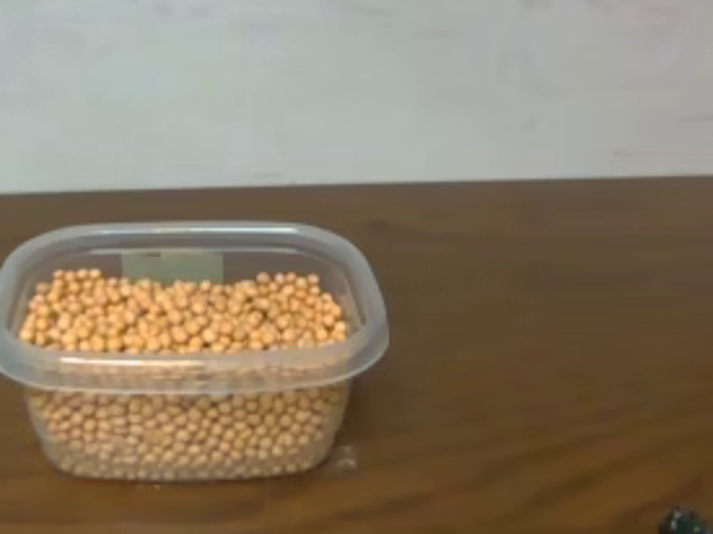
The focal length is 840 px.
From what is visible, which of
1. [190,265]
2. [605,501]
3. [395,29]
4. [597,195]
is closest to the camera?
[605,501]

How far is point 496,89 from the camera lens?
63.4 cm

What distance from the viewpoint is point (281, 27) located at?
0.574 metres

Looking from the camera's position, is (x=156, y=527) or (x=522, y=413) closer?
(x=156, y=527)

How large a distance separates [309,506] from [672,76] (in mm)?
470

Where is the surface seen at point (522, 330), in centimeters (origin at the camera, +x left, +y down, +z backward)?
(-8.6, 3.5, -46.9)

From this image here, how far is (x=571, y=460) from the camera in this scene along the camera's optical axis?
37.7 cm

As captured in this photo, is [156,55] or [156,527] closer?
[156,527]

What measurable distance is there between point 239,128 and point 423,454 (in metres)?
0.312

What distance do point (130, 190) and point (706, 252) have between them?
383 mm

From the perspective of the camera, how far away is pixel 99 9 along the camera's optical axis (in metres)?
0.539

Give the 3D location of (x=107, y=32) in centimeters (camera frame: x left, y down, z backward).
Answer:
(16.5, -15.5, -54.7)

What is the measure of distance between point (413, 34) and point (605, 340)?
0.257m

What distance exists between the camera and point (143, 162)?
1.945 feet

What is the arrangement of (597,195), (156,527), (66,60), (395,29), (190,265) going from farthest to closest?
(597,195)
(395,29)
(66,60)
(190,265)
(156,527)

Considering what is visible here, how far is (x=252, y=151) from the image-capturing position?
0.610 m

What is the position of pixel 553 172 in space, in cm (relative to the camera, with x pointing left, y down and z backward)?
(-14.5, -7.1, -67.6)

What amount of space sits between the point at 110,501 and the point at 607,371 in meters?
0.252

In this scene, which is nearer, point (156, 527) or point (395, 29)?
point (156, 527)

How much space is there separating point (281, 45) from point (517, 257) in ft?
0.692

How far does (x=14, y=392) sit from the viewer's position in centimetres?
38.2

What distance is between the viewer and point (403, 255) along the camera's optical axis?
539 mm

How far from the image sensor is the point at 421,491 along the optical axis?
35.1cm
